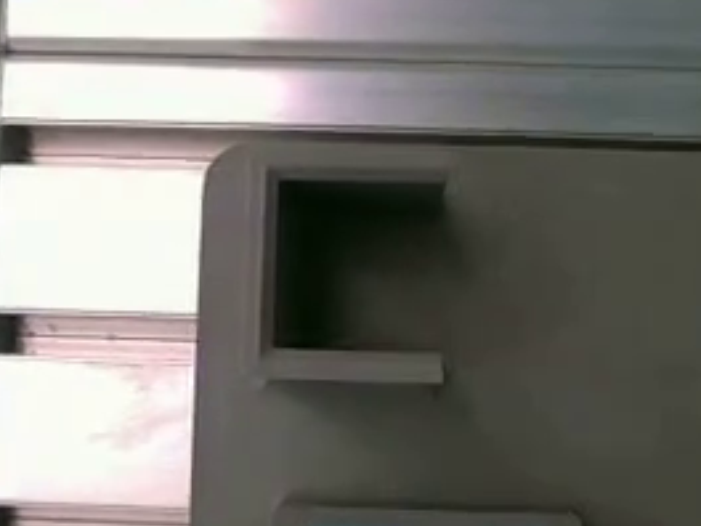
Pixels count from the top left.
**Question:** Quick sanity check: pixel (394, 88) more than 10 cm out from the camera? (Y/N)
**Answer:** Y.

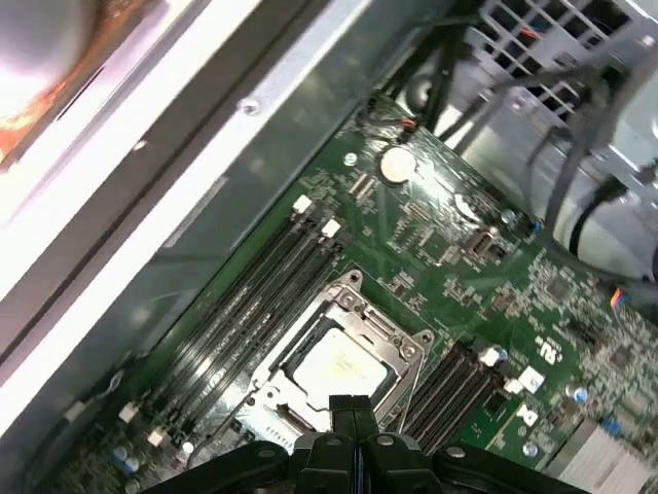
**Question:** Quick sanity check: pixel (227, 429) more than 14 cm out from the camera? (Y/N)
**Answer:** Y.

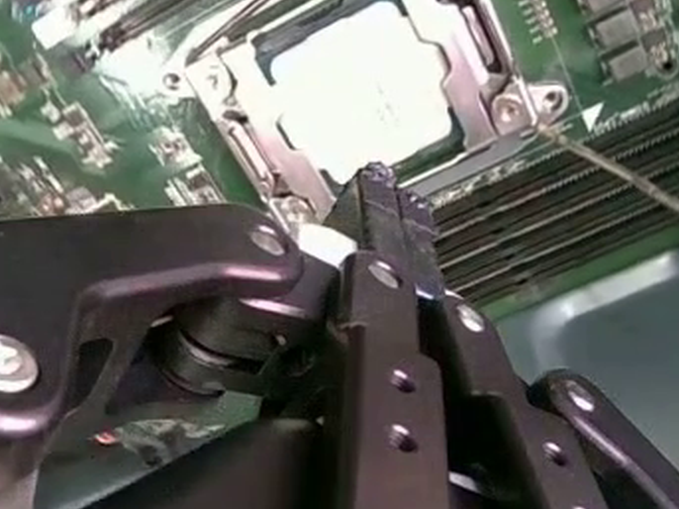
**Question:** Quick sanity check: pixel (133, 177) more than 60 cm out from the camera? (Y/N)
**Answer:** N.

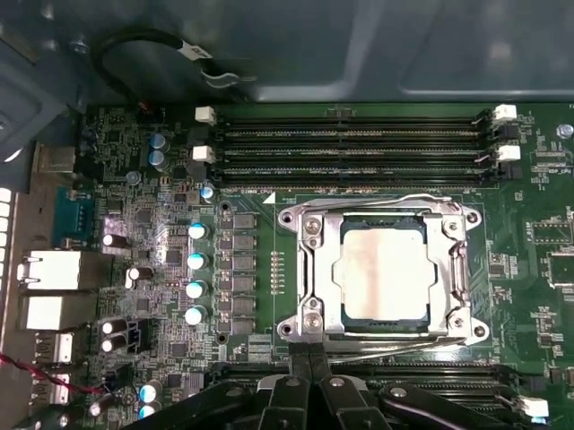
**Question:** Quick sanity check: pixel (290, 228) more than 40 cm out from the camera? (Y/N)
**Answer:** N.

